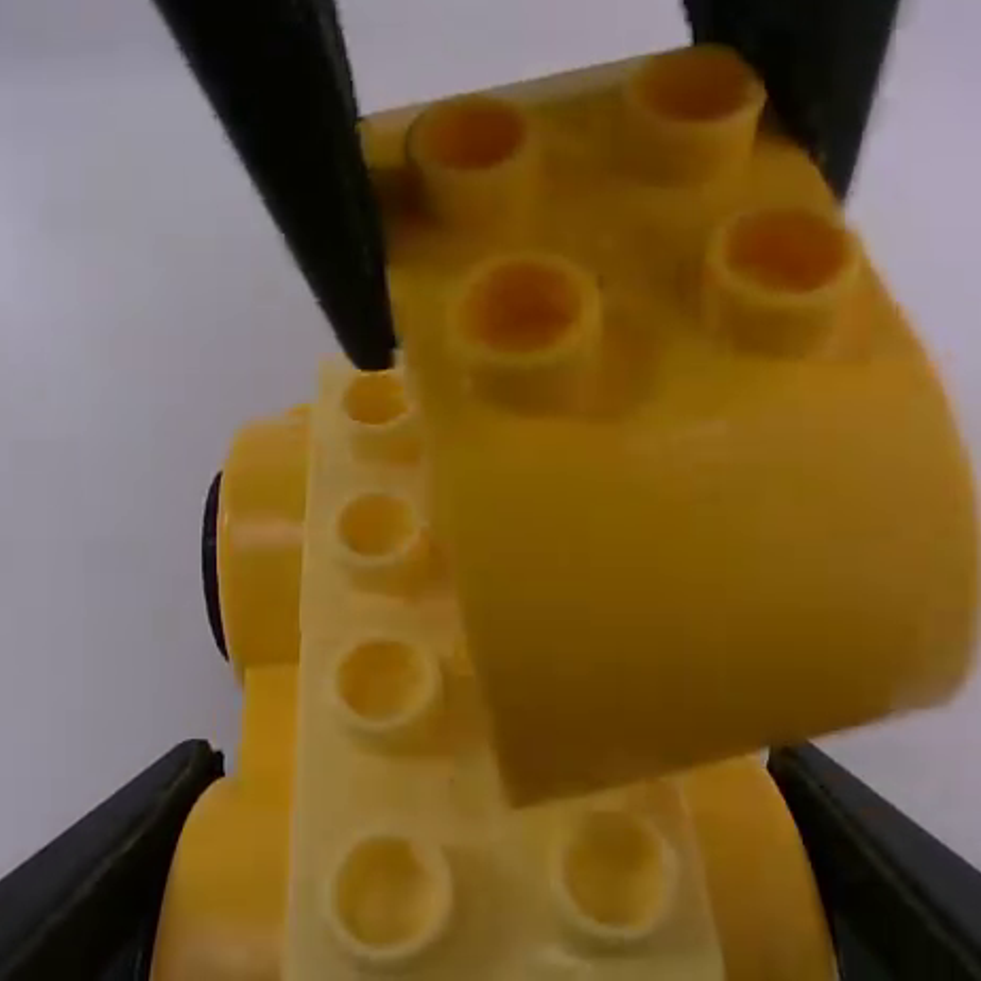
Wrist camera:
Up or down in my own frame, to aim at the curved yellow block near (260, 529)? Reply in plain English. Up from the camera's view.
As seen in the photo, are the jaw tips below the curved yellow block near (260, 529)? Yes.
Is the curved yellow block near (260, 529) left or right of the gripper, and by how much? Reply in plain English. I'd say 0.025 metres to the left.
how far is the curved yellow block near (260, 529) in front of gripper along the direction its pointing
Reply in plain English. The curved yellow block near (260, 529): 0.007 metres.
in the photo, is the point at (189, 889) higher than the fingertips No.
